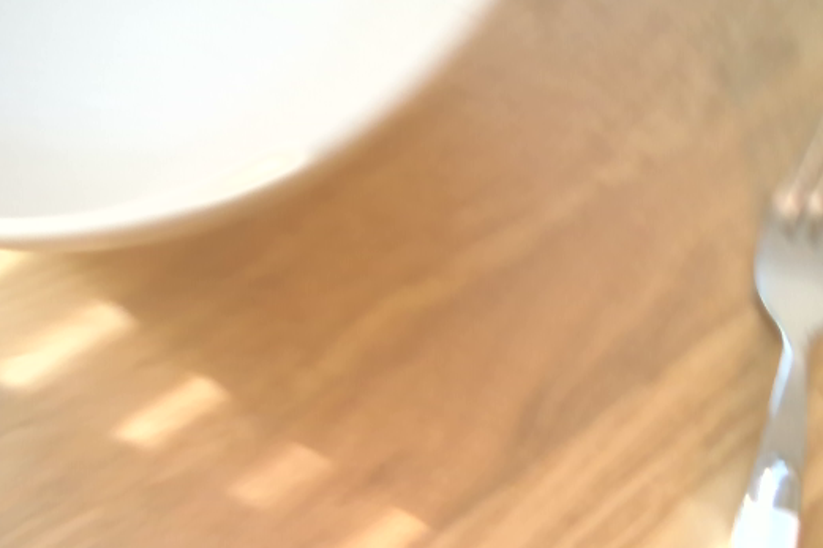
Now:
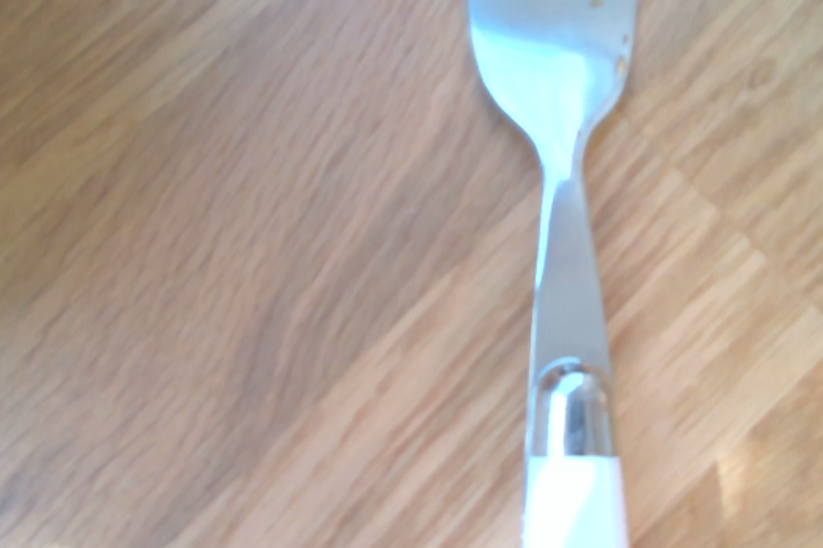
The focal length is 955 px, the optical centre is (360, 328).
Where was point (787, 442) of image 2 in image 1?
out of view
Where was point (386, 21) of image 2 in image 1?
[630, 235]
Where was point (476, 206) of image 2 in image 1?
[668, 351]
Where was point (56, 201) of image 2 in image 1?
[426, 308]
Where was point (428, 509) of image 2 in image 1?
[618, 524]
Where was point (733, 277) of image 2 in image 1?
[811, 417]
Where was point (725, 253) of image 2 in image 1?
[808, 403]
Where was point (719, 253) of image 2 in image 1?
[805, 402]
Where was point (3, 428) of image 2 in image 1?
[379, 435]
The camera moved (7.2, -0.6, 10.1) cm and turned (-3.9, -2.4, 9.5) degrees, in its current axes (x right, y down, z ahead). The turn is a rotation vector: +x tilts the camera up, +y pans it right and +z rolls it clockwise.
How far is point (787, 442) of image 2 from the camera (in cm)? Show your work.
In image 1: out of view, so can't triangulate
Depth ≈ 14.7 cm
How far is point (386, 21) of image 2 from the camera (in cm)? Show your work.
In image 1: (630, 235)
Lens distortion: small
Without the rotation = (630, 235) rotated by (3.9, 2.4, -9.5) degrees = (652, 120)
Parallax in x = 652 − 386 = 266 px
Pixels from centre = 652 − 360 = 292 px
Depth = (focal length × move right − pixels from centre × move ahead) / parallax = (955 × 7.2 − 292 × 10.1) / 266 = (6876 − 2949.2) / 266 = 3926.8 / 266 = 14.8 cm
